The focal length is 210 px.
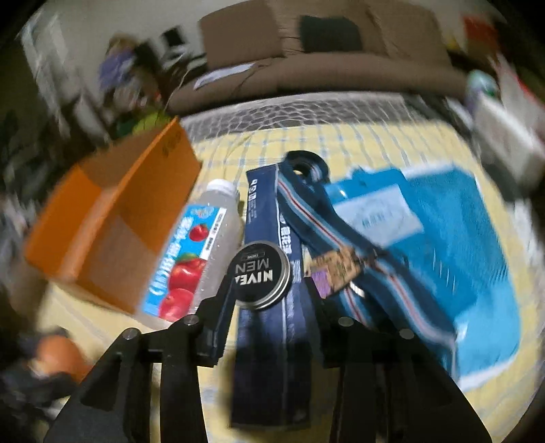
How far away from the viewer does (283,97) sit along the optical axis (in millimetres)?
442

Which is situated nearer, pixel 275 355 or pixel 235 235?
pixel 275 355

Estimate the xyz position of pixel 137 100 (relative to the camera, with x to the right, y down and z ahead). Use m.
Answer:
(-0.982, -0.942, 1.143)

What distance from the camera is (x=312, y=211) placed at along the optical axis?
0.559 ft

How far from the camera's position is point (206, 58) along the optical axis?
3.669 ft

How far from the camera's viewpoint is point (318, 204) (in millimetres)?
170

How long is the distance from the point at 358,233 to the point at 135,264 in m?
0.203

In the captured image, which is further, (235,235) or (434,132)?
(434,132)

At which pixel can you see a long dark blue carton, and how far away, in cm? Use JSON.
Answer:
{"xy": [274, 309], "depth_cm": 15.2}

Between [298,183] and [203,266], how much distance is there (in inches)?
4.09

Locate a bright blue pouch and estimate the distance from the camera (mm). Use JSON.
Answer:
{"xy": [442, 245], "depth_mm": 135}

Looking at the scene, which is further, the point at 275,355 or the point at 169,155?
the point at 169,155

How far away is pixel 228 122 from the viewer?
409 millimetres

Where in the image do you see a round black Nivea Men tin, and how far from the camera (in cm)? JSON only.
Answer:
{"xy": [260, 276], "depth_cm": 15.8}

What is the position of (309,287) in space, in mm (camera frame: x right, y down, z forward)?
(21, 31, 101)

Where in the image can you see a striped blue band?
(340,238)

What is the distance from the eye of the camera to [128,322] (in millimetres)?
171

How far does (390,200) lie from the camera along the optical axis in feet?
0.576

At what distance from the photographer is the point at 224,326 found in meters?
0.083

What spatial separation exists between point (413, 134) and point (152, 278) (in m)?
0.397

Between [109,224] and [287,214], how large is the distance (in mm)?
157
